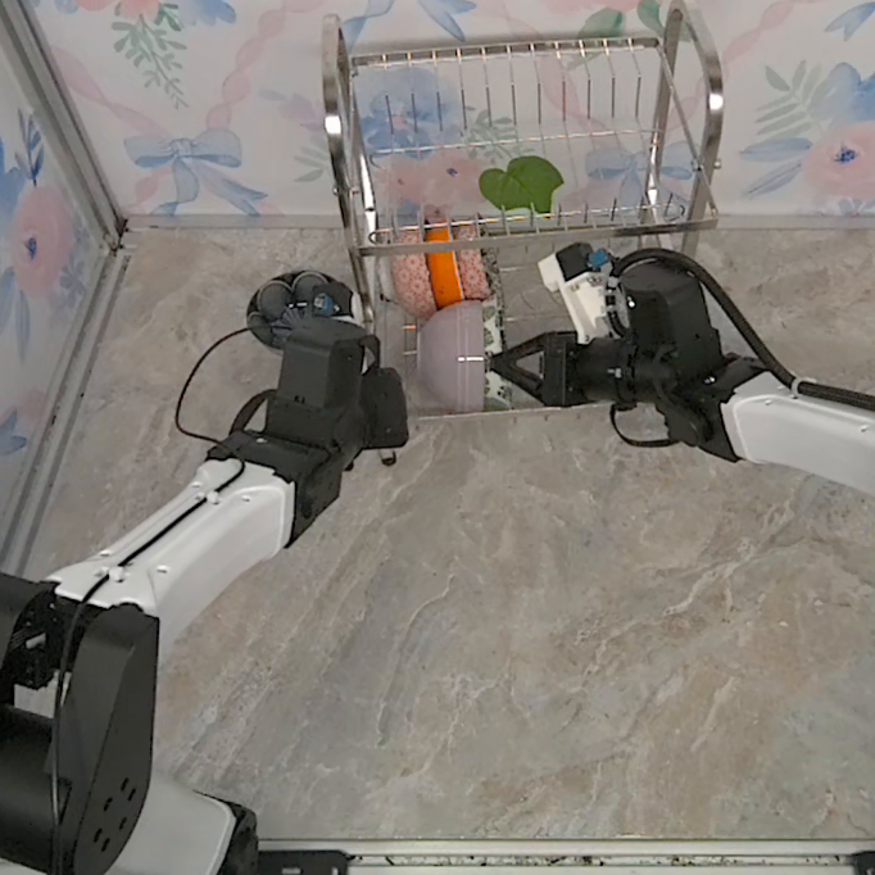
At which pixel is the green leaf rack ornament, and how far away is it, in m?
(530, 182), 0.885 m
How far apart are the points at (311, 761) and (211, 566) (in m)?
0.363
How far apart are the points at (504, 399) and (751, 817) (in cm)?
42.2
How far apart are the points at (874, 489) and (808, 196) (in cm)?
70.4
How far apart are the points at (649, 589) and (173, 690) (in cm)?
44.8
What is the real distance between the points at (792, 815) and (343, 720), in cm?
39.1
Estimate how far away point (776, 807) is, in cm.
80.4
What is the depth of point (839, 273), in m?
1.188
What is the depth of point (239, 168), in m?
1.208
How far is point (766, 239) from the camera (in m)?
1.222
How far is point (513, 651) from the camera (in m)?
0.887
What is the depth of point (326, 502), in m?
0.684
